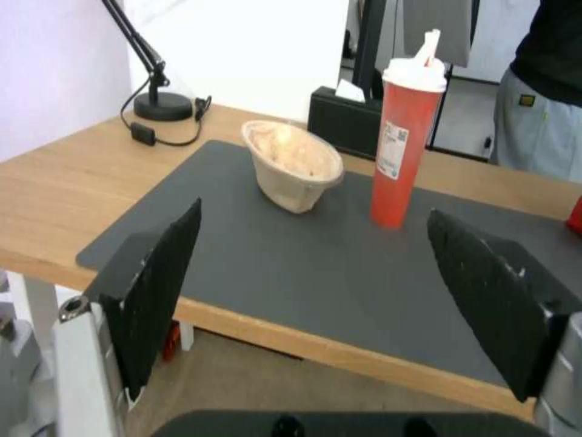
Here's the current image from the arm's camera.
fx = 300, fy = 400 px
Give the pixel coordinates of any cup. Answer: (x=401, y=151)
